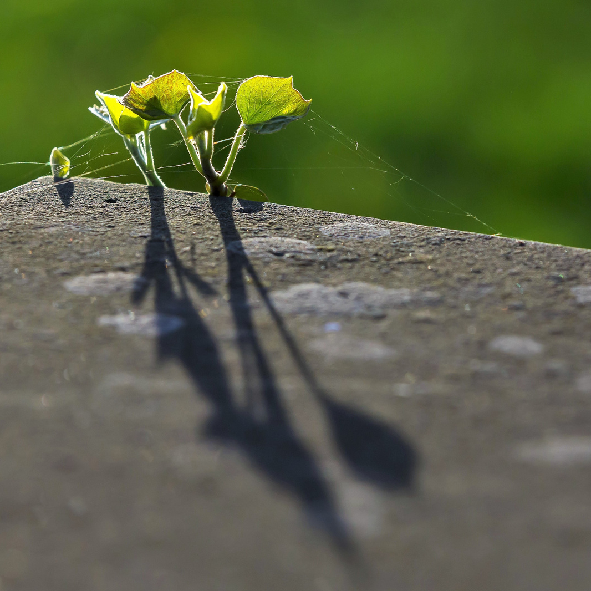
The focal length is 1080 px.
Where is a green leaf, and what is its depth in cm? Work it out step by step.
Location: (159, 96)
Edge pixels: (123, 105), (195, 86)
Size in pixels = √((195 - 123)² + (105 - 86)²) = 74 px
Actual size ≈ 1.1 cm
Depth = focal length × actual size / size in pixels = 1080 × 1.1 / 74 = 16.1 cm
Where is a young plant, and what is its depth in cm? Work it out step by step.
Location: (204, 117)
Edge pixels: (123, 105), (306, 113)
Size in pixels = √((306 - 123)² + (113 - 105)²) = 183 px
Actual size ≈ 2.7 cm
Depth = focal length × actual size / size in pixels = 1080 × 2.7 / 183 = 15.9 cm
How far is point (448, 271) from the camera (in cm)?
14.1
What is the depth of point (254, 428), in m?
0.110
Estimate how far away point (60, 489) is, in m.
0.102
